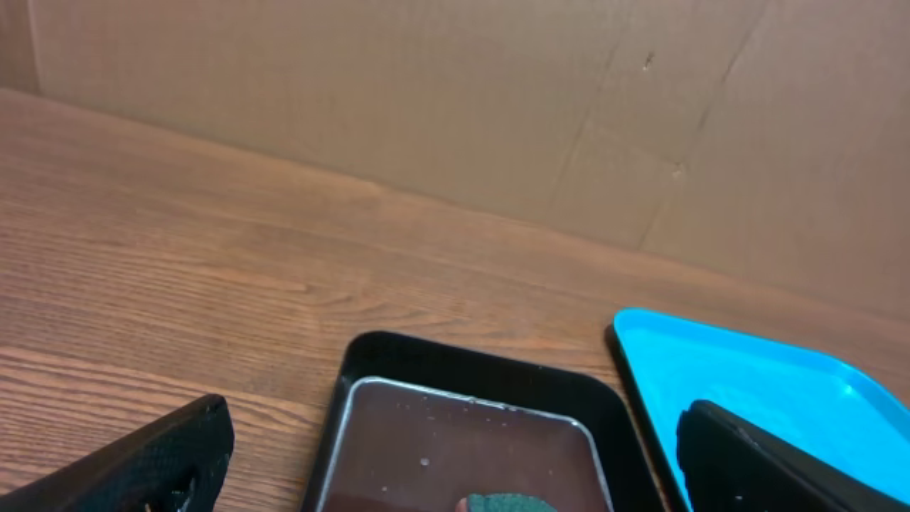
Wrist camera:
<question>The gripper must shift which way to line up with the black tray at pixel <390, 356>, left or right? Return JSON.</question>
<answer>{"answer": "left"}</answer>
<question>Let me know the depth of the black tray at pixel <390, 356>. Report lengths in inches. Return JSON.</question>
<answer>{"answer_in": 12.2}</answer>
